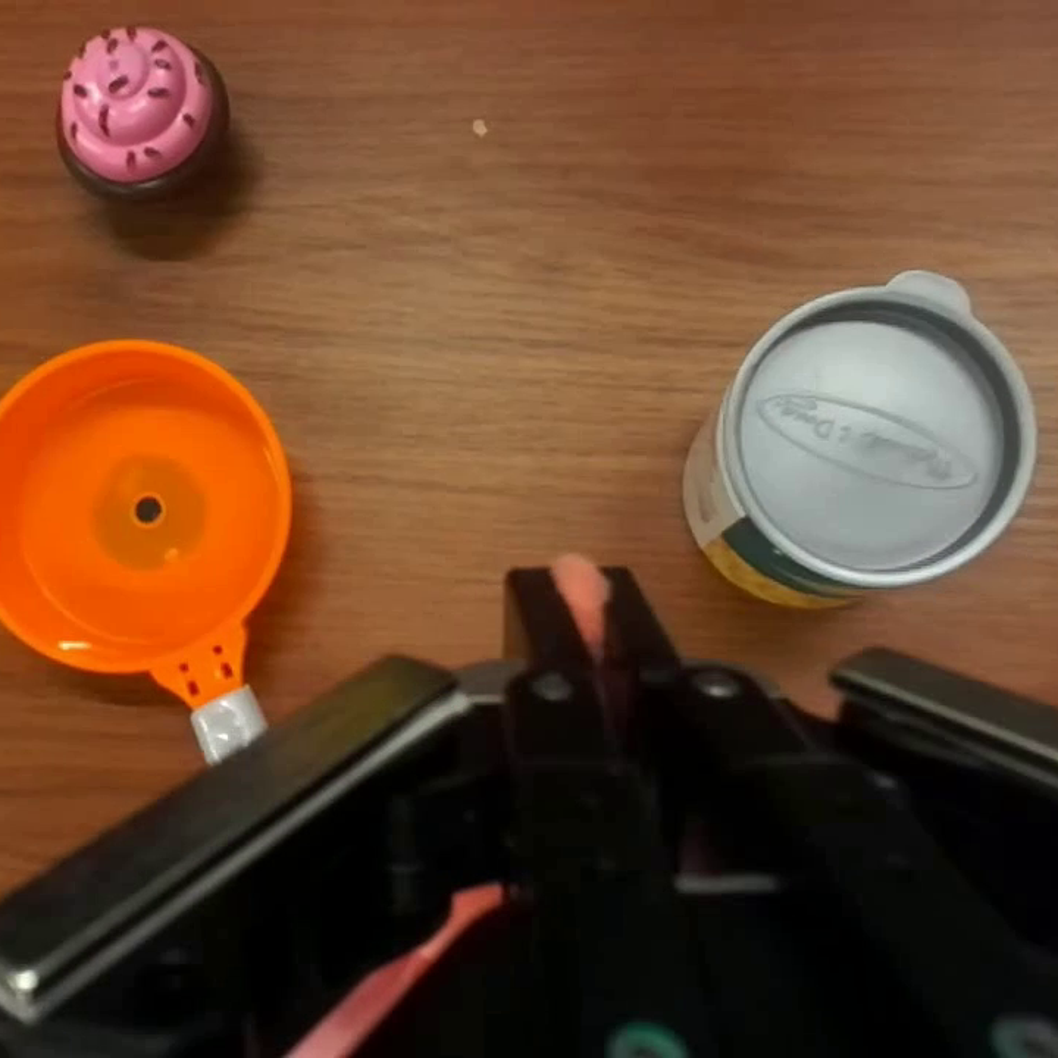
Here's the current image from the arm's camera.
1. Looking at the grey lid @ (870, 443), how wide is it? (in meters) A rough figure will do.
My estimate is 0.07m.
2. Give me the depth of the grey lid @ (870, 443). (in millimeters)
Somewhere near 243mm.
